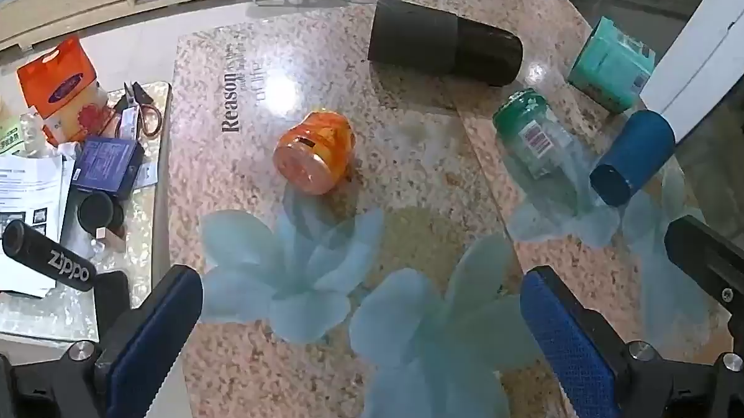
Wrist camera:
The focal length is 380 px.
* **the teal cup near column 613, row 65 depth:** 39 cm
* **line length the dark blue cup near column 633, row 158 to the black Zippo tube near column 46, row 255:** 82 cm
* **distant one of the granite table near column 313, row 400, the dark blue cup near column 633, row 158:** the dark blue cup
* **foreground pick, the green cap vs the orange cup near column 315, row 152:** the orange cup
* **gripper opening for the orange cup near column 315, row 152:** 8 cm
